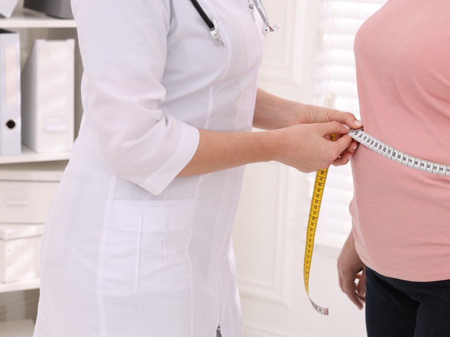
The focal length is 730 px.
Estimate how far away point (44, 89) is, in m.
2.475
